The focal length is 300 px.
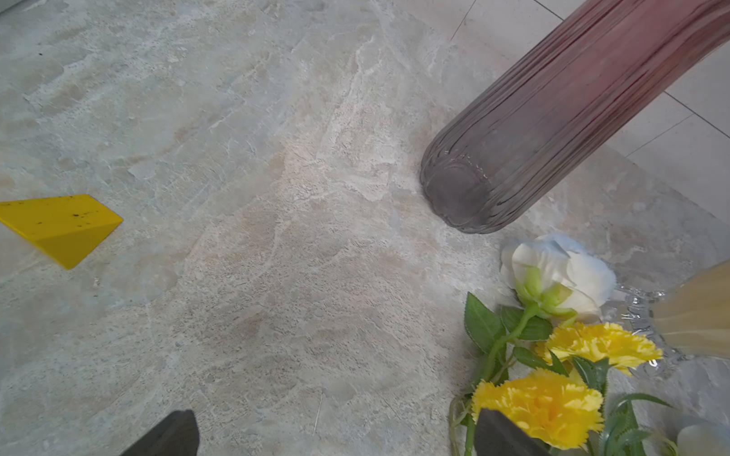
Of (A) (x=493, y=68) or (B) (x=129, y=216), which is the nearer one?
(B) (x=129, y=216)

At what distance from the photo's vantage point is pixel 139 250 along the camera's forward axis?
0.183 meters

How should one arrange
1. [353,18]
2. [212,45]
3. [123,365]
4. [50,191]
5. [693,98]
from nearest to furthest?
[123,365], [50,191], [212,45], [353,18], [693,98]

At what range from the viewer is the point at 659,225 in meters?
0.444

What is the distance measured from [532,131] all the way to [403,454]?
0.224 metres

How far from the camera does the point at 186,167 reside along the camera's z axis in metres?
0.220

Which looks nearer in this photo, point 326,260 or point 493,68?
point 326,260

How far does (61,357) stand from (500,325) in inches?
11.71

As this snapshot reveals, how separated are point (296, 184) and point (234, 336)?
12.1 cm

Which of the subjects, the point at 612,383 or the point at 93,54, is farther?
the point at 612,383

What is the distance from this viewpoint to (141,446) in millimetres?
65

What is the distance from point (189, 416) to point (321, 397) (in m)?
0.123

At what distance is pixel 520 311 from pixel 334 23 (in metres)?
0.348

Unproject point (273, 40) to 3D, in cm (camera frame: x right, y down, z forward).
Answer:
(-9.5, -17.7, 31.3)

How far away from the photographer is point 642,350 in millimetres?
230

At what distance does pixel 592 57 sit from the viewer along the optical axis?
20.0cm

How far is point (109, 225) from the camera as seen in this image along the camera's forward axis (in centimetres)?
17.6

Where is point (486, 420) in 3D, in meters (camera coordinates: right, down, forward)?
(0.035, 0.053, 0.090)

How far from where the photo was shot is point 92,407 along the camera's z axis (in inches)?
5.60

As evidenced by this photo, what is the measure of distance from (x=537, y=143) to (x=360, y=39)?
0.785 feet

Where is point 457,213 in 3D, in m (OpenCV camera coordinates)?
(0.081, -0.011, 0.281)

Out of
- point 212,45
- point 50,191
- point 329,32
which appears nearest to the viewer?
point 50,191

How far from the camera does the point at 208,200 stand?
0.215m
